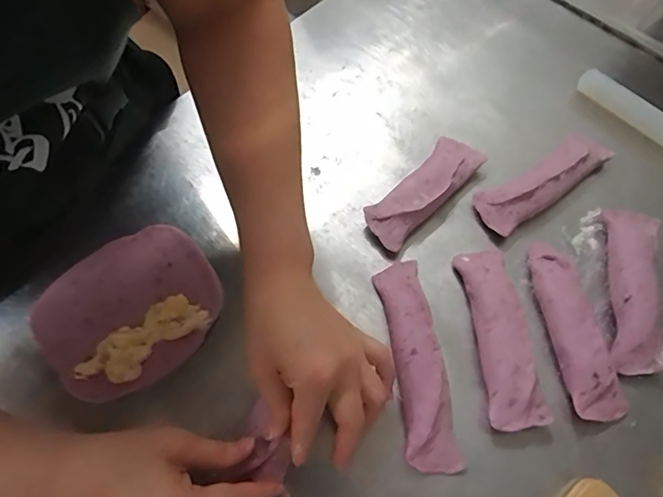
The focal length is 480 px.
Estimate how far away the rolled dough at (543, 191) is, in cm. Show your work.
Endpoints: (482, 221), (593, 140)
Real span: about 13.4 cm
Apparent span = sqrt((593 - 482)^2 + (221 - 140)^2) = 137 px
Depth = focal length * real span / apparent span = 480 * 13.4 / 137 = 46.9 cm
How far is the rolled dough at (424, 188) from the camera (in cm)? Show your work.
Endpoints: (466, 144), (376, 236)
Real span: about 12.5 cm
Apparent span = sqrt((466 - 376)^2 + (236 - 144)^2) = 129 px
Depth = focal length * real span / apparent span = 480 * 12.5 / 129 = 46.5 cm
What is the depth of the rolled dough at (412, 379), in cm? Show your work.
Endpoints: (396, 261), (437, 473)
Real span: about 17.7 cm
Apparent span = sqrt((437 - 396)^2 + (473 - 261)^2) = 216 px
Depth = focal length * real span / apparent span = 480 * 17.7 / 216 = 39.3 cm
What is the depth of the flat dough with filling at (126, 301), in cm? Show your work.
Endpoints: (51, 365), (209, 262)
Real span: about 16.3 cm
Apparent span = sqrt((209 - 51)^2 + (365 - 262)^2) = 189 px
Depth = focal length * real span / apparent span = 480 * 16.3 / 189 = 41.4 cm
